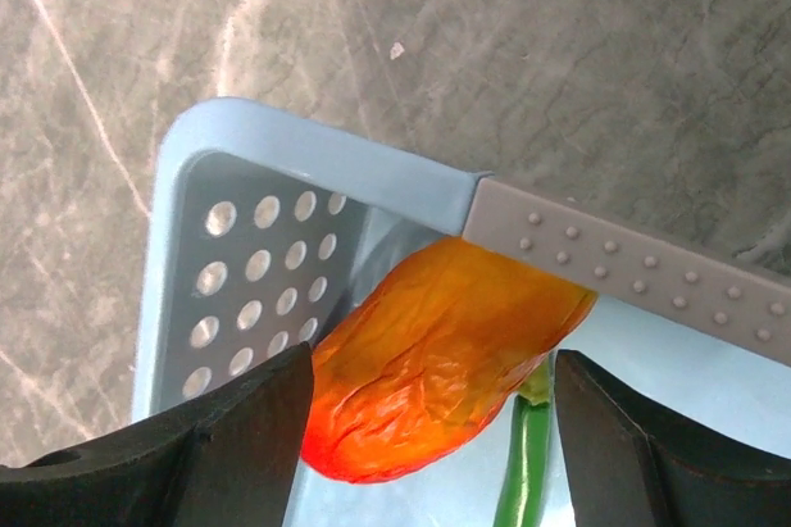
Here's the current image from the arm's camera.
Would the long thin green pod be in the half of this photo touching the neighbouring image if the neighbour went on the right?

yes

Is the long thin green pod's pixel x-coordinate less than half the image width?

no

